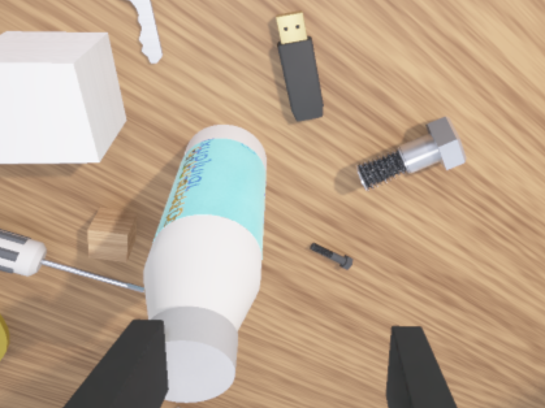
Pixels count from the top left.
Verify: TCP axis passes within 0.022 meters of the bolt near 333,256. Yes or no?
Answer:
No.
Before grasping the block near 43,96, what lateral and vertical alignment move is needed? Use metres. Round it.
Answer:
0.09 meters to the left and 0.07 meters up.
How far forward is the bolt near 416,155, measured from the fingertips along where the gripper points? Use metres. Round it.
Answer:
Roughly 0.12 meters.
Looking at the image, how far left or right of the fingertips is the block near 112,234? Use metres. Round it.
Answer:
0.10 meters to the left.
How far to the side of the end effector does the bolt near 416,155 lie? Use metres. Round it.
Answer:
0.06 meters to the right.
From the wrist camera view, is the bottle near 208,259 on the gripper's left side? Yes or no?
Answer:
Yes.
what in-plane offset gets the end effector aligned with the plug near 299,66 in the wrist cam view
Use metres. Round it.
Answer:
0.00 meters to the right and 0.08 meters up.
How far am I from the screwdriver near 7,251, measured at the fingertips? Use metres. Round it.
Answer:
Roughly 0.19 meters.
